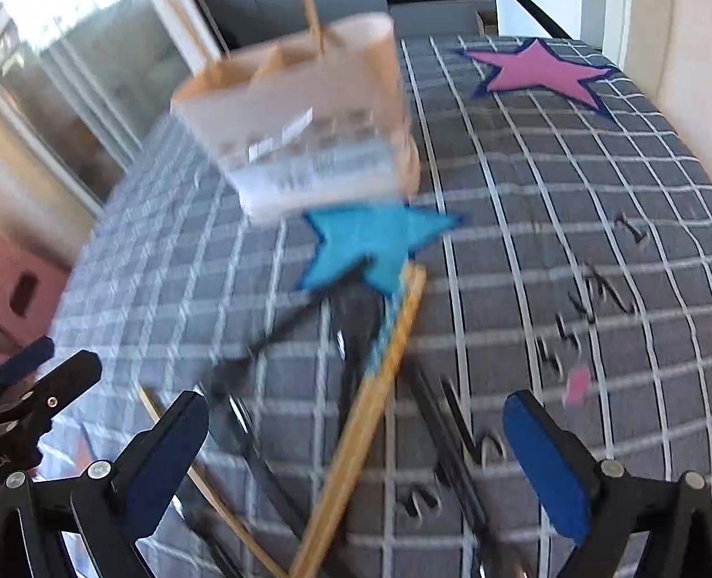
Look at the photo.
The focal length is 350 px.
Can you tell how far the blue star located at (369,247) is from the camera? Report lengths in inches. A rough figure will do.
I'd estimate 10 in.
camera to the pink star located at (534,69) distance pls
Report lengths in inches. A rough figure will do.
Somewhere near 13 in.
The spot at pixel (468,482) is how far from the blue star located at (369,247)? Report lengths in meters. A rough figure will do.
Just about 0.17 m.
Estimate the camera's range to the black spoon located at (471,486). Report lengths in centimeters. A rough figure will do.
Depth: 16 cm.
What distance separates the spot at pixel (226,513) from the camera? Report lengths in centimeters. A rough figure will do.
It's 18 cm away.
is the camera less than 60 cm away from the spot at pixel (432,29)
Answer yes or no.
No.
